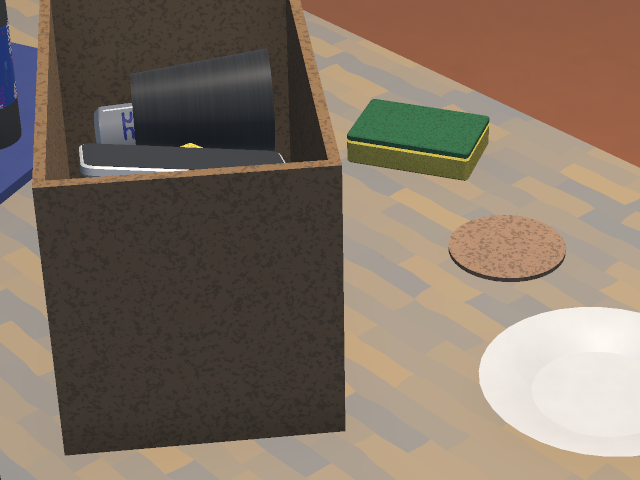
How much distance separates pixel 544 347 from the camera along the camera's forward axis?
1339 mm

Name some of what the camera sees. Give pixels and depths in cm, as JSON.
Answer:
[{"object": "sponge", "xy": [418, 139], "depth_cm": 157.1}, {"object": "cup", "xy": [207, 104], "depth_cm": 129.2}]

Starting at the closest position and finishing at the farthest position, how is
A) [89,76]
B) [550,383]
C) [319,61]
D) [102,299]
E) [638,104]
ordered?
[102,299], [550,383], [89,76], [319,61], [638,104]

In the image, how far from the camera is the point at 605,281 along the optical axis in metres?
1.429

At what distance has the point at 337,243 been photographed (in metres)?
1.186

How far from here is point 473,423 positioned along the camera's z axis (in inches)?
50.30

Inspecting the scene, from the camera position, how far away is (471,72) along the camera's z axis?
3232 mm

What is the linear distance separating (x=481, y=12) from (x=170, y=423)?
230.5cm

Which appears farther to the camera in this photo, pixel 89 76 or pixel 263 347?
pixel 89 76

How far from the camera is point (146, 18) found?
1402 mm

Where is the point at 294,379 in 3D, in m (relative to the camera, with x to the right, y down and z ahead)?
(-0.018, 0.098, 1.243)

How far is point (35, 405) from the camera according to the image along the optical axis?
51.36 inches

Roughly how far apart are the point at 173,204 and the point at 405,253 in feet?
1.168

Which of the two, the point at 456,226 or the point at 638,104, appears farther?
the point at 638,104

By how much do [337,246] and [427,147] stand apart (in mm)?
391

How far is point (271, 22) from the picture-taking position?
141.6cm

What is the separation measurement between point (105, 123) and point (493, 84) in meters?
1.888

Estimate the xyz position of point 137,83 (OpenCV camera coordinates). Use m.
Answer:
(-0.133, -0.114, 1.300)
